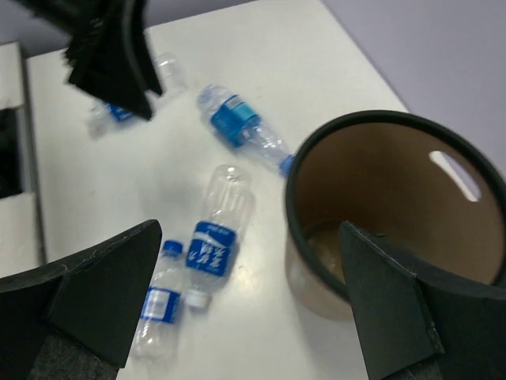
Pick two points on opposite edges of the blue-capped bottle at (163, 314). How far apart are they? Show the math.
Physical span: about 15.7 cm
Edge pixels: (150, 360), (182, 248)
Apparent span = sqrt((182 - 150)^2 + (360 - 248)^2) = 116 px
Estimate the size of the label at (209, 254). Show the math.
Physical span: about 6.5 cm
Edge pixels: (204, 271), (218, 225)
Apparent span = sqrt((218 - 204)^2 + (271 - 225)^2) = 48 px
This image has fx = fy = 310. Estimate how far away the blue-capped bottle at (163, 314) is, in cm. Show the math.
Depth = focal length * physical span / apparent span = 310 * 15.7 / 116 = 42.0 cm
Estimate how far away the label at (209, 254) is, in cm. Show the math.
Depth = focal length * physical span / apparent span = 310 * 6.5 / 48 = 42.0 cm
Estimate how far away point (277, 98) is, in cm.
62.9
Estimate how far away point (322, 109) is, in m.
0.62
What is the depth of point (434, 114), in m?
0.56
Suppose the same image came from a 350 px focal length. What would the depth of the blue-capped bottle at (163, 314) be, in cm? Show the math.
Depth = focal length * physical span / apparent span = 350 * 15.7 / 116 = 47.4 cm
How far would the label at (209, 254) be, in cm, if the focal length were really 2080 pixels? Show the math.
Depth = focal length * physical span / apparent span = 2080 * 6.5 / 48 = 281.7 cm
